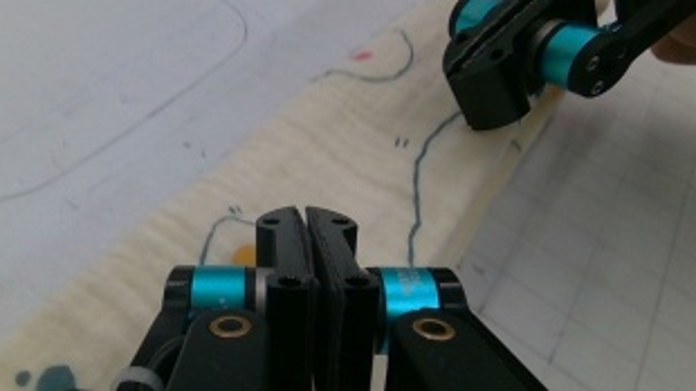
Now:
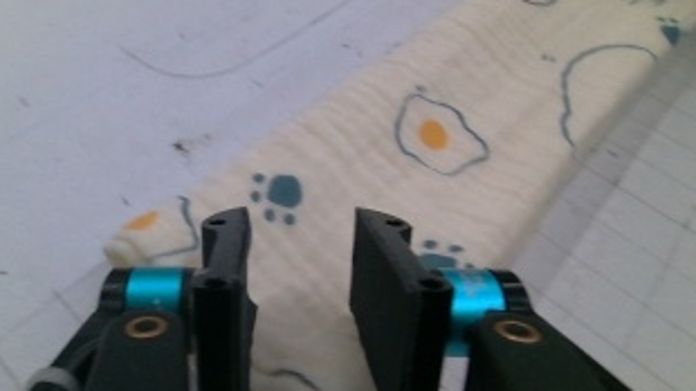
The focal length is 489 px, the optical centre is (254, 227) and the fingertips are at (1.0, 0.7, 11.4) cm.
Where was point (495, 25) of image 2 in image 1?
[332, 118]
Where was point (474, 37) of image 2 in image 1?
[309, 137]
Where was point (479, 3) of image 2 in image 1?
[315, 93]
